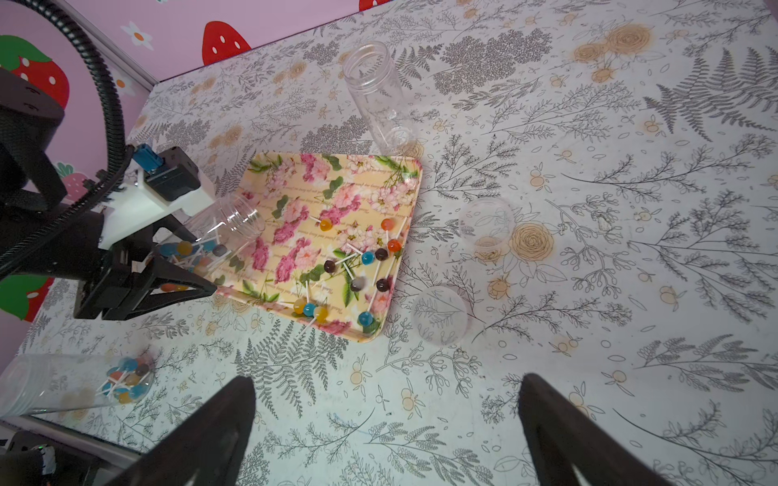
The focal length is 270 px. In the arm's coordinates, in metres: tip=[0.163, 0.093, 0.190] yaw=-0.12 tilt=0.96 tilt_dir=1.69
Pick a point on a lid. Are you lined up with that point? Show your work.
Lid: pixel (439, 309)
Where the gripper would land if it went straight down: (449, 386)
Error right in the picture: about -0.004 m
Error up in the picture: about 0.066 m
Picture right, in the arm's axes = (cos(yaw), sin(yaw)) = (cos(-0.12), sin(-0.12)) = (0.993, -0.120)
Picture up, in the arm's axes = (-sin(yaw), cos(yaw)) = (0.120, 0.993)
Move = error right * picture right + error up * picture up = -0.004 * (0.993, -0.120) + 0.066 * (0.120, 0.993) = (0.004, 0.066) m
New position = tip + move = (0.163, 0.093) + (0.004, 0.066) = (0.167, 0.159) m
Length of the move = sqrt(0.004^2 + 0.066^2) = 0.066 m
Lined up (within 0.02 m)? 0.066 >= 0.02, so no
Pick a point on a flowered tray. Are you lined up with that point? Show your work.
Flowered tray: pixel (301, 188)
Where the gripper would land if it went straight down: (449, 386)
Error right in the picture: about -0.193 m
Error up in the picture: about 0.244 m
Picture right, in the arm's axes = (cos(yaw), sin(yaw)) = (cos(-0.12), sin(-0.12)) = (0.993, -0.120)
Picture up, in the arm's axes = (-sin(yaw), cos(yaw)) = (0.120, 0.993)
Move = error right * picture right + error up * picture up = -0.193 * (0.993, -0.120) + 0.244 * (0.120, 0.993) = (-0.162, 0.265) m
New position = tip + move = (0.163, 0.093) + (-0.162, 0.265) = (0.001, 0.358) m
Length of the move = sqrt((-0.162)^2 + 0.265^2) = 0.311 m
Lined up (within 0.02 m)? 0.311 >= 0.02, so no
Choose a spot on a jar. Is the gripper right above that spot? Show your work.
Jar: pixel (371, 76)
Where the gripper would land if it went straight down: (449, 386)
Error right in the picture: about -0.037 m
Error up in the picture: about 0.256 m
Picture right, in the arm's axes = (cos(yaw), sin(yaw)) = (cos(-0.12), sin(-0.12)) = (0.993, -0.120)
Picture up, in the arm's axes = (-sin(yaw), cos(yaw)) = (0.120, 0.993)
Move = error right * picture right + error up * picture up = -0.037 * (0.993, -0.120) + 0.256 * (0.120, 0.993) = (-0.006, 0.259) m
New position = tip + move = (0.163, 0.093) + (-0.006, 0.259) = (0.157, 0.352) m
Length of the move = sqrt((-0.006)^2 + 0.259^2) = 0.259 m
Lined up (within 0.02 m)? 0.259 >= 0.02, so no
